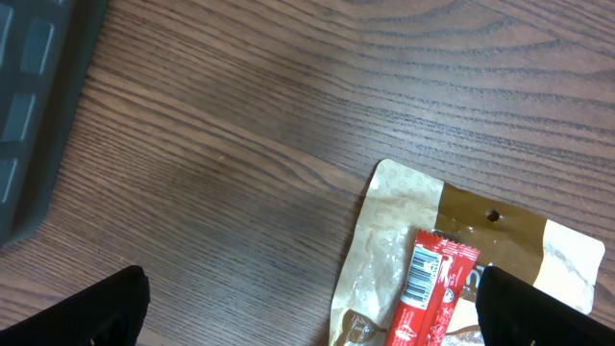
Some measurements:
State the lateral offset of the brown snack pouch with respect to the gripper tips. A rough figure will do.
Should be 150 millimeters to the right.
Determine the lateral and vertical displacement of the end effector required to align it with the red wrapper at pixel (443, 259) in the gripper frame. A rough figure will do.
Go 74 millimeters to the right and 45 millimeters down.
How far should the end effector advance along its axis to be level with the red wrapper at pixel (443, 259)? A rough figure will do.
Roughly 62 millimeters.
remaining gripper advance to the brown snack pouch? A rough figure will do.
Approx. 77 millimeters.
